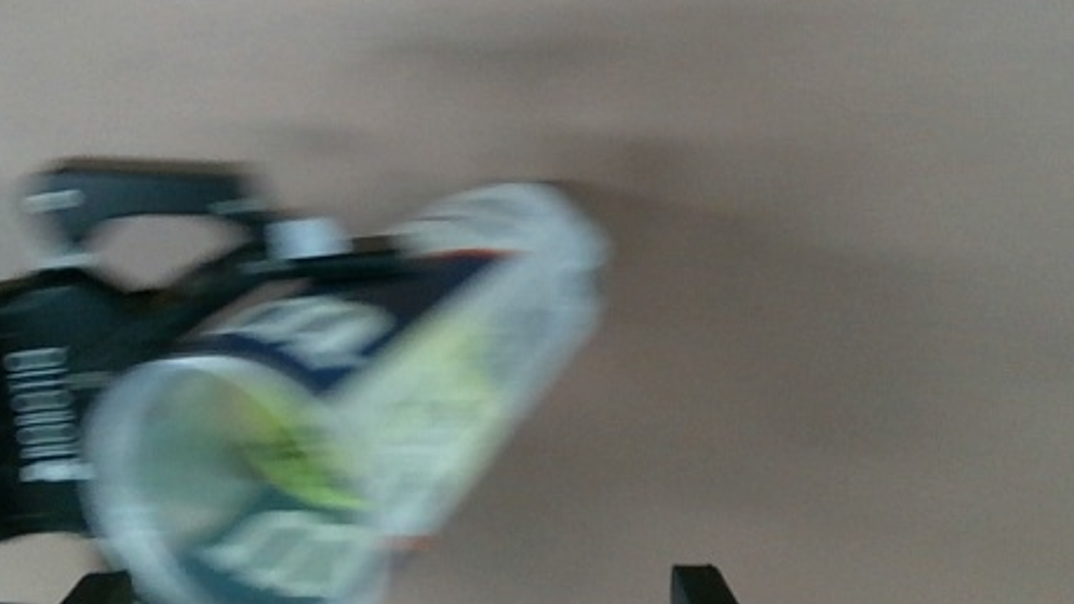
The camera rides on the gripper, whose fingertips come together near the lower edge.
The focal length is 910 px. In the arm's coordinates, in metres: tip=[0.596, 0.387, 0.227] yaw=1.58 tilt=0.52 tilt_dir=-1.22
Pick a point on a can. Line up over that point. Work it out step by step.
Can: pixel (273, 459)
Spot straight below the gripper: (695, 266)
Error right in the image: about -0.058 m
Error up in the image: about -0.006 m
Image right, in the arm's axes = (cos(yaw), sin(yaw)) = (cos(1.58), sin(1.58)) = (-0.009, 1.000)
Image up, in the arm's axes = (-sin(yaw), cos(yaw)) = (-1.000, -0.009)
Move = error right * image right + error up * image up = -0.058 * (-0.009, 1.000) + (-0.006) * (-1.000, -0.009) = (0.007, -0.058) m
New position = tip + move = (0.596, 0.387) + (0.007, -0.058) = (0.603, 0.329) m
Distance to move = sqrt(0.007^2 + (-0.058)^2) = 0.058 m
Already lined up (within 0.02 m)? 0.058 >= 0.02, so no
